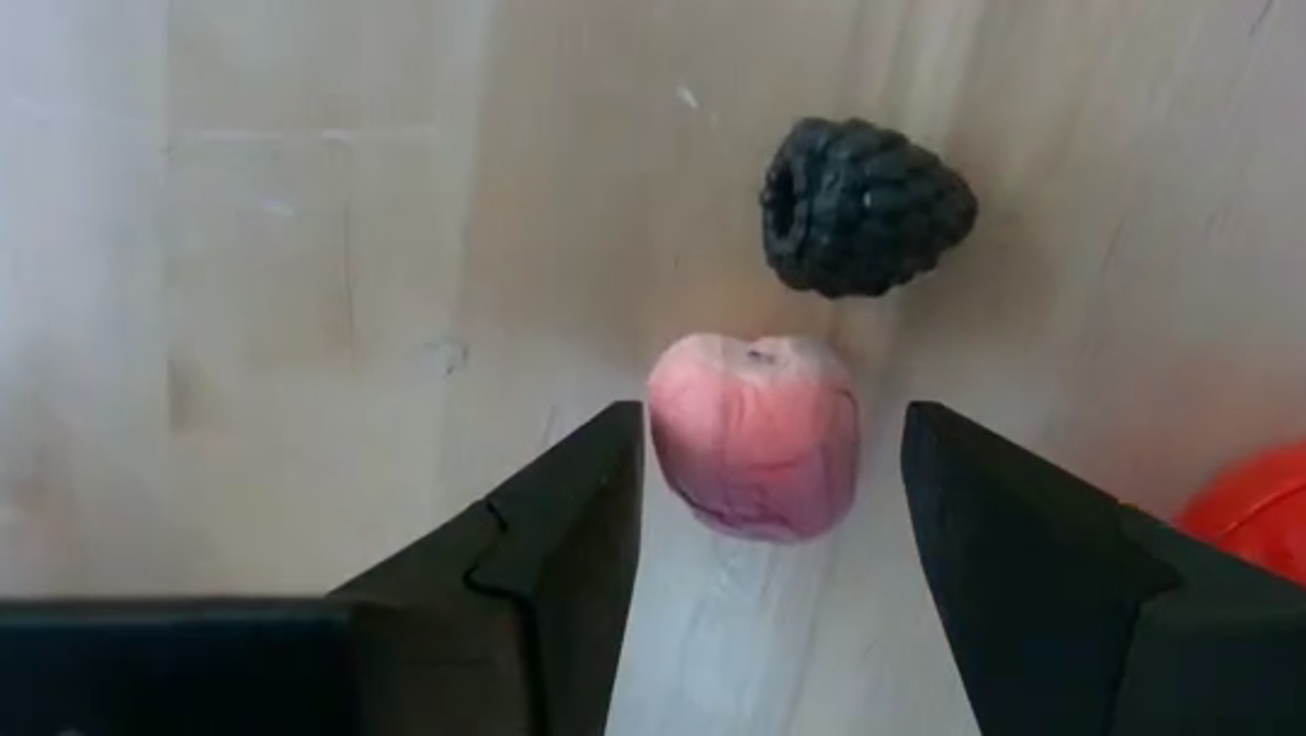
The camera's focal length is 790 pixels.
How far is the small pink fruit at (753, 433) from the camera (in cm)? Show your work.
True span ≈ 2.7 cm
Endpoints: (753, 341), (753, 538)
Span in pixels = 538 - 341 = 197 px
Depth = focal length * true span / span in pixels = 790 * 2.7 / 197 = 10.8 cm
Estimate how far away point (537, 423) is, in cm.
12.8
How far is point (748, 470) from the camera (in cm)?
10.5
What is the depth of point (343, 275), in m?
0.12
